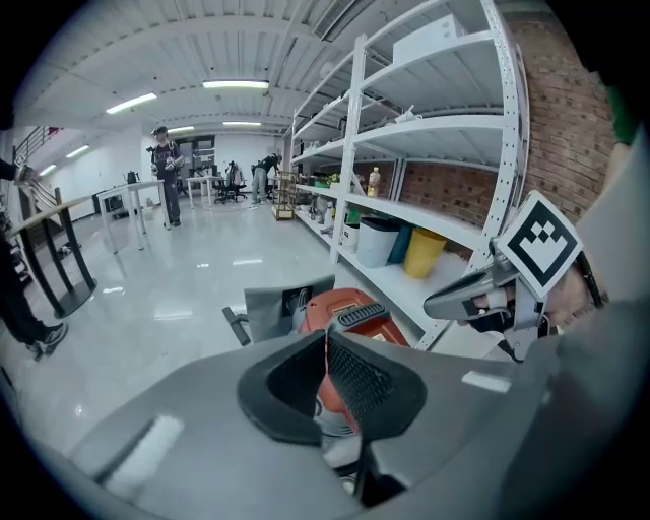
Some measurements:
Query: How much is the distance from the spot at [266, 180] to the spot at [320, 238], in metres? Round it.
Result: 3.00m
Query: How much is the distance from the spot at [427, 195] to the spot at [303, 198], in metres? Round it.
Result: 2.00m
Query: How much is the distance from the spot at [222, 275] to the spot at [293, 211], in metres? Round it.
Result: 1.81m
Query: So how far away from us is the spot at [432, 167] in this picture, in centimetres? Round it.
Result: 100cm
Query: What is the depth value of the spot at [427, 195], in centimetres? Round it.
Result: 110cm
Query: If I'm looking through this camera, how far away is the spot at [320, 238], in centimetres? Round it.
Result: 191cm
